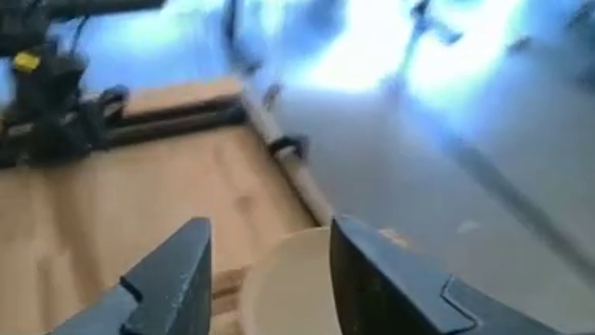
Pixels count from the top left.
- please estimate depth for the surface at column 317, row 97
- 2641 millimetres
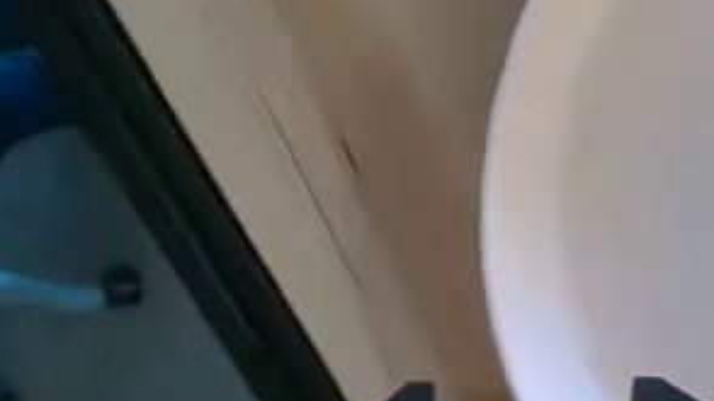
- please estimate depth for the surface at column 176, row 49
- 177 millimetres
